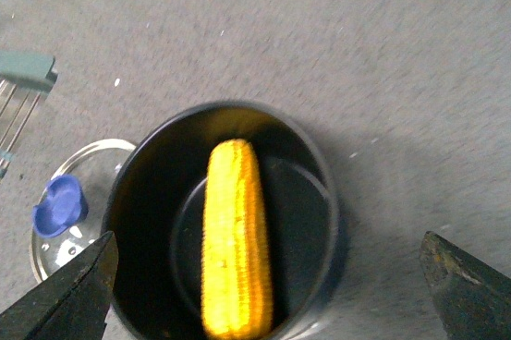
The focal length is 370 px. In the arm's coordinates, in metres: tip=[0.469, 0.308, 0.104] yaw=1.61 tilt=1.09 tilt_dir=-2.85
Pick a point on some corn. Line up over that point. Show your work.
Corn: pixel (235, 238)
Where the gripper would land: (362, 318)
Gap right in the image: about -0.071 m
Gap up in the image: about 0.049 m
Image right, in the arm's axes = (cos(yaw), sin(yaw)) = (cos(1.61), sin(1.61)) = (-0.039, 0.999)
Image up, in the arm's axes = (-sin(yaw), cos(yaw)) = (-0.999, -0.039)
Move = gap right * image right + gap up * image up = -0.071 * (-0.039, 0.999) + 0.049 * (-0.999, -0.039) = (-0.046, -0.073) m
Goal = tip + move = (0.469, 0.308) + (-0.046, -0.073) = (0.423, 0.235) m
Distance to move = sqrt((-0.046)^2 + (-0.073)^2) = 0.086 m
Lined up before the move (within 0.02 m)? 0.086 >= 0.02, so no
